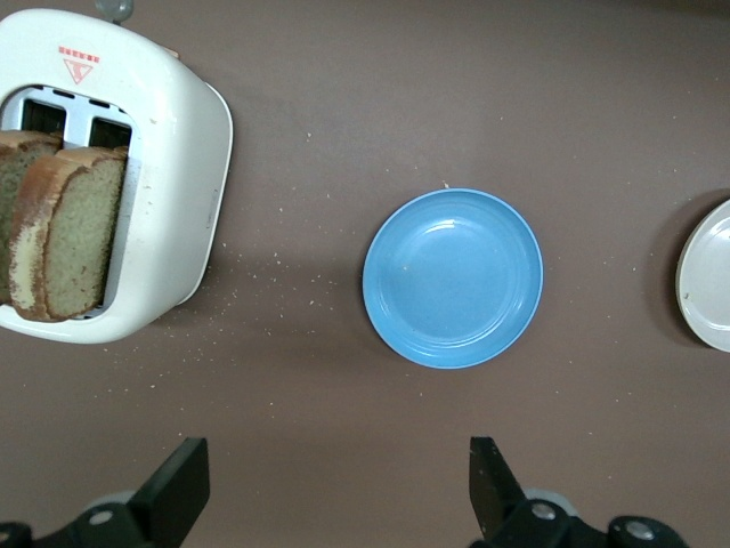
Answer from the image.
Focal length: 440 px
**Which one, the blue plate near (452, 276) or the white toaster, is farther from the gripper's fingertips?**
The blue plate

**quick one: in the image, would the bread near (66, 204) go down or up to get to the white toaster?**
Up

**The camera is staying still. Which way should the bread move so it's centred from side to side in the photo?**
Right

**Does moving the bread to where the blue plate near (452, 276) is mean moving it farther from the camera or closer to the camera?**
Farther

